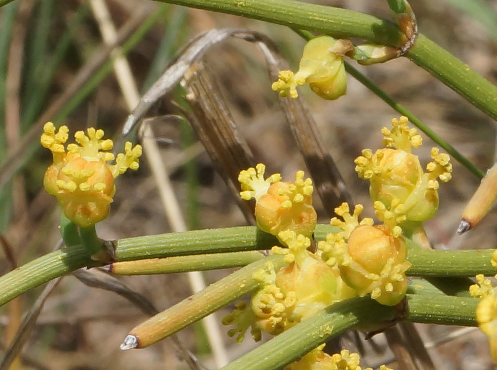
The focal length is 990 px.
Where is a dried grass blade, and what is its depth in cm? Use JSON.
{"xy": [308, 137], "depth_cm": 9.4}
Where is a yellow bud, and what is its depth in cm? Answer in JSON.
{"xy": [402, 176], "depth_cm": 7.8}
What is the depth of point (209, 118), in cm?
9.4
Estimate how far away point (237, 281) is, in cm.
7.4
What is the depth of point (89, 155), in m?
0.076
